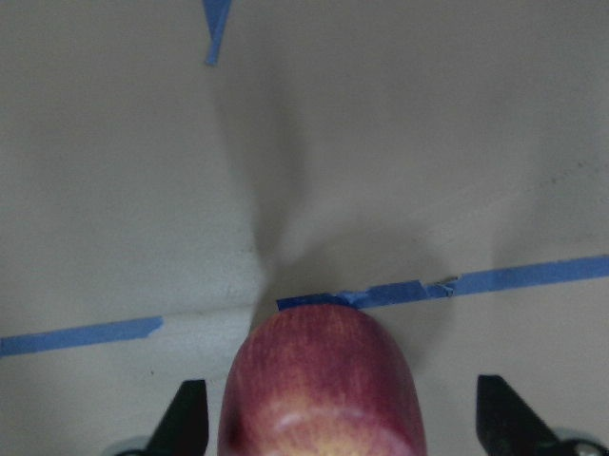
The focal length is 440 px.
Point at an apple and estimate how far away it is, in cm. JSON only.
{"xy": [320, 384], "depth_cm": 13.9}
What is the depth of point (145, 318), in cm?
19.2
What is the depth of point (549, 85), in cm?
14.6
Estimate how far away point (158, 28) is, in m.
0.147
